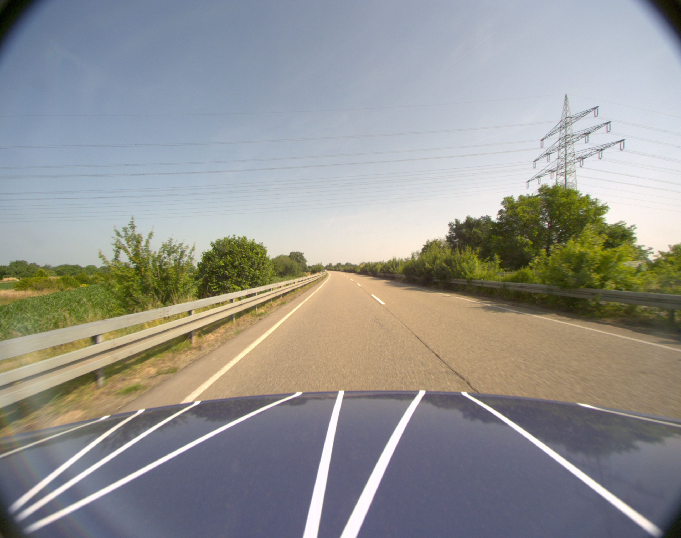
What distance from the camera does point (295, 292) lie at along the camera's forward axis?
54.6ft

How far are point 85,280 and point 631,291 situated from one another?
7089cm

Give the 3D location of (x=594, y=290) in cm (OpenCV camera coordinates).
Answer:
(706, 53, 668)

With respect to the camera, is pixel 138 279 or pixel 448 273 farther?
pixel 448 273

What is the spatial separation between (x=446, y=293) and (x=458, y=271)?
1.57 metres

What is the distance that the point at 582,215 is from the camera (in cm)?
3846

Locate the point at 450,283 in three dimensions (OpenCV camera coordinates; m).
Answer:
(6.94, 0.74, 15.29)

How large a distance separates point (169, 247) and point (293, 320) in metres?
6.44

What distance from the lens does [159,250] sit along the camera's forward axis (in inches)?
369

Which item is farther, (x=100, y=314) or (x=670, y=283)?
(x=100, y=314)

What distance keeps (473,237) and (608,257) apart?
193 feet

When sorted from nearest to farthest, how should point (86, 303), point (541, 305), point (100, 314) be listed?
point (541, 305) < point (100, 314) < point (86, 303)

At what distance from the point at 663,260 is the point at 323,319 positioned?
8638 mm

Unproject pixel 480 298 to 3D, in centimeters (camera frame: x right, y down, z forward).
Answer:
(687, 134, 1182)

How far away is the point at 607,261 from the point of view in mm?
6599

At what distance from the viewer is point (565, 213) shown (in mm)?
38607

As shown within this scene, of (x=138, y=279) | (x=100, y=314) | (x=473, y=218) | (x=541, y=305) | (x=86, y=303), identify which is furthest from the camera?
(x=473, y=218)

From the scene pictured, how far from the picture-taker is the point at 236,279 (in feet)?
42.0

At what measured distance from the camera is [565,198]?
134ft

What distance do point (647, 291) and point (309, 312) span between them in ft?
33.1

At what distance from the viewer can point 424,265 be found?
19400mm

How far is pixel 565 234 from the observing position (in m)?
39.9

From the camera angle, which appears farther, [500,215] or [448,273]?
[500,215]
